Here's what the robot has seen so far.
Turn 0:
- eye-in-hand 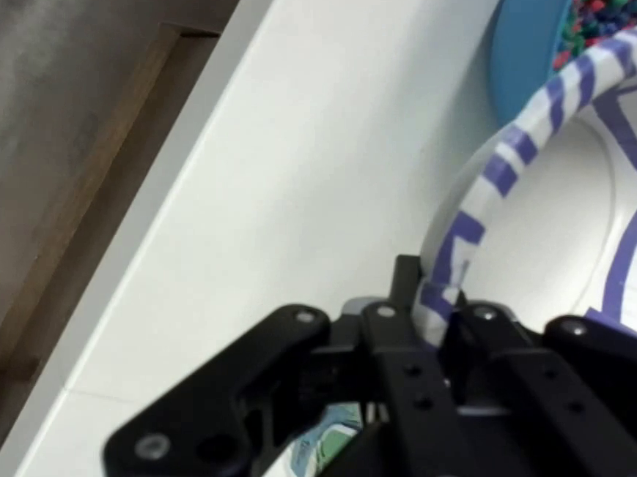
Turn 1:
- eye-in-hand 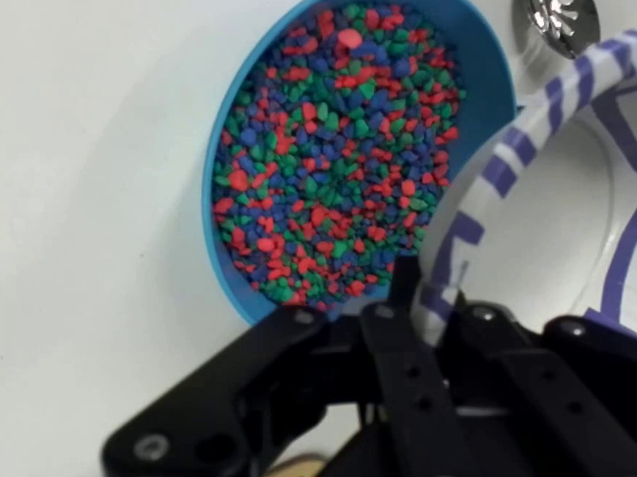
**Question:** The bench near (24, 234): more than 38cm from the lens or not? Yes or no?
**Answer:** No

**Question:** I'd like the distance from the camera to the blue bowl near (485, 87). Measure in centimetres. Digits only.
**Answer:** 27.6

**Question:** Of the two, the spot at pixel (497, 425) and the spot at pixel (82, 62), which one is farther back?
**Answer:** spot at pixel (82, 62)

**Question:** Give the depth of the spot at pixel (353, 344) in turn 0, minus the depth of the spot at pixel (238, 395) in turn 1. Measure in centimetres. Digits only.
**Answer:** 2.6

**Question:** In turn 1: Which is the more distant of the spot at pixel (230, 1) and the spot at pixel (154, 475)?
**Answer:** spot at pixel (230, 1)

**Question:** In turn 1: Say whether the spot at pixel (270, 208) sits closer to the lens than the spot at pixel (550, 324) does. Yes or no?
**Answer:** No

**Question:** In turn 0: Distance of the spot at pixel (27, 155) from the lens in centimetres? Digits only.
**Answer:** 78.1

